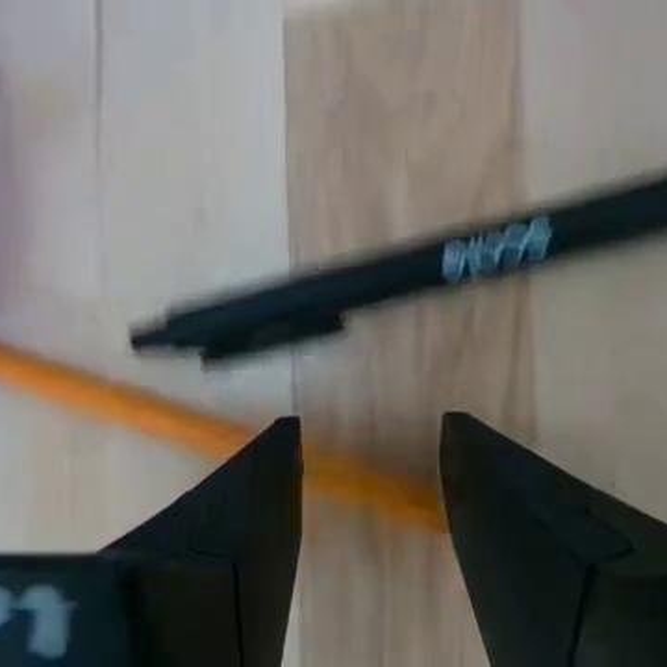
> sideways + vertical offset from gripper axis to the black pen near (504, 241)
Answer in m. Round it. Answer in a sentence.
To line the gripper up with the black pen near (504, 241) in its own frame, it should move 0.02 metres right and 0.04 metres up.
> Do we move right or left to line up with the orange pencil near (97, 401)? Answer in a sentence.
The lateral correction needed for the orange pencil near (97, 401) is to the left.
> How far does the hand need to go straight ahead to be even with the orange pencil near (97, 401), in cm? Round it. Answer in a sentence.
Looking down the gripper's axis, the fingertips are behind the orange pencil near (97, 401) by 2 centimetres.
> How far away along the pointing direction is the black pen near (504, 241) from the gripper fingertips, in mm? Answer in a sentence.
Along where the gripper points, the separation between its tips and the black pen near (504, 241) is 7 millimetres.
